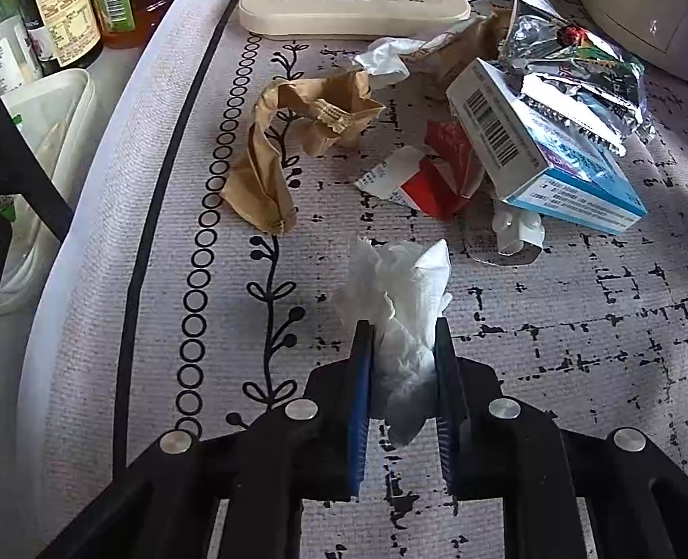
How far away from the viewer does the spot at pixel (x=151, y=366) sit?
Looks like 15.6 cm.

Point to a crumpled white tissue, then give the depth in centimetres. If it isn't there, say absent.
(x=399, y=295), 12.0 cm

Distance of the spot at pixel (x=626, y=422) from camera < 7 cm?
No

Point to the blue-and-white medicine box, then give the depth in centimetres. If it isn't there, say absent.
(x=540, y=147), 12.0 cm

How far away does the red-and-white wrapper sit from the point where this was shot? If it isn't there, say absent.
18.7 cm from the camera.

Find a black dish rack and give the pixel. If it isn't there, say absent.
absent

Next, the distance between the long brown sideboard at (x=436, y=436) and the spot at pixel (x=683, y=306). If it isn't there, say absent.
absent

